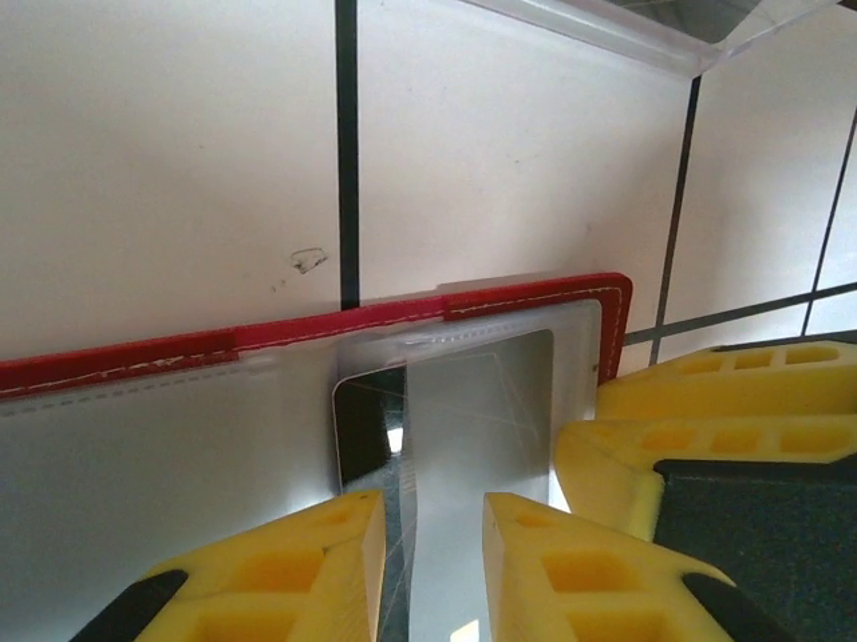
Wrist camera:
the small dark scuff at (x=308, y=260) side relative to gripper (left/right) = left
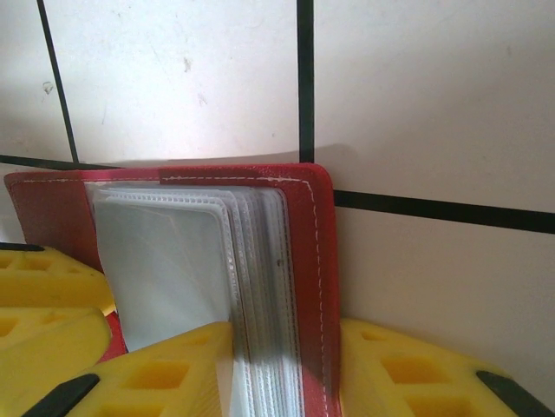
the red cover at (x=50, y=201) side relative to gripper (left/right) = left
